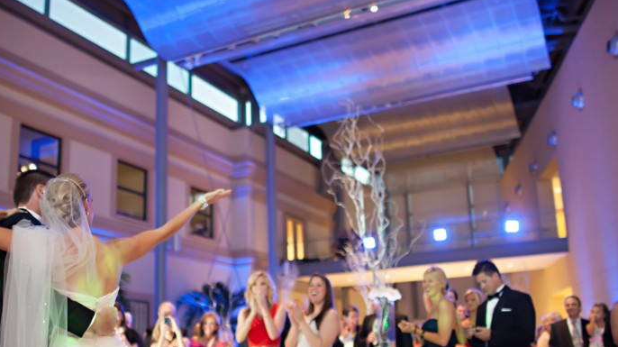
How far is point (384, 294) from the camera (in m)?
5.363
